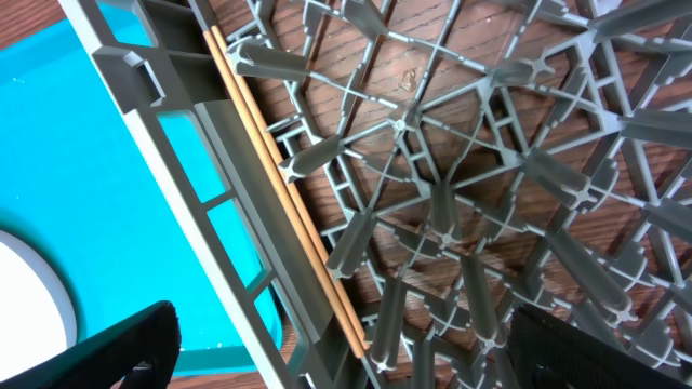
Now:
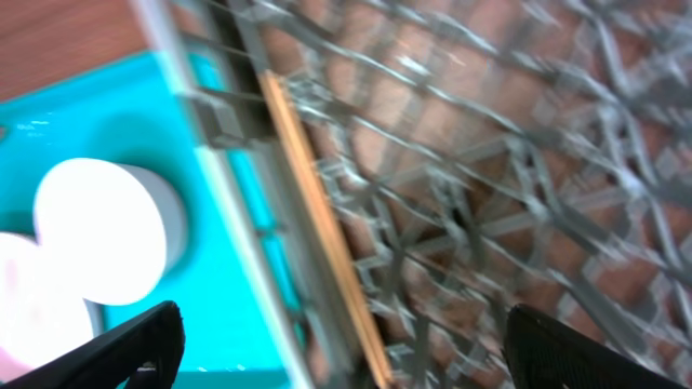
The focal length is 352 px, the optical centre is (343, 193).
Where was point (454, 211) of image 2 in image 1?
[424, 168]
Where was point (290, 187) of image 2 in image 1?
[242, 153]
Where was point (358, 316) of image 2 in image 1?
[328, 284]
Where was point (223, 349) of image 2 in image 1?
[201, 328]
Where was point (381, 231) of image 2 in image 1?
[348, 196]
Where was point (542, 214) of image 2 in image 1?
[517, 165]
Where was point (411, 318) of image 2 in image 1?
[385, 284]
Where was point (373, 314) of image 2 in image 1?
[343, 281]
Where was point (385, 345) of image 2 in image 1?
[362, 314]
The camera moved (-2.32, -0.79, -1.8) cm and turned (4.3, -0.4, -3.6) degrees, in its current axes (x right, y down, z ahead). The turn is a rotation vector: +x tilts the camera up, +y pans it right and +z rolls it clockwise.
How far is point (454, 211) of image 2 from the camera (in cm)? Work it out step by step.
In image 1: (424, 168)
Lens distortion: small
With the camera's turn undone = (424, 168) rotated by (-4.3, 0.4, 3.6) degrees = (427, 200)
Shift in x = 427 - 454 = -27 px
Pixels from centre = 427 - 343 = 84 px
Depth = (focal length · move right - pixels from centre · move ahead) / shift = (352 · (-2.32) - 84 · (-1.8)) / (-27) = (-816.64 - (-151.2)) / (-27) = -665.44 / (-27) = 24.6 cm
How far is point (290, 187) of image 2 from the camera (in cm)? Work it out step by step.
In image 1: (242, 153)
Lens distortion: small
With the camera's turn undone = (242, 153) rotated by (-4.3, 0.4, 3.6) degrees = (247, 173)
Shift in x = 247 - 290 = -43 px
Pixels from centre = 247 - 343 = -96 px
Depth = (focal length · move right - pixels from centre · move ahead) / shift = (352 · (-2.32) - (-96) · (-1.8)) / (-43) = (-816.64 - 172.8) / (-43) = -989.44 / (-43) = 23.0 cm
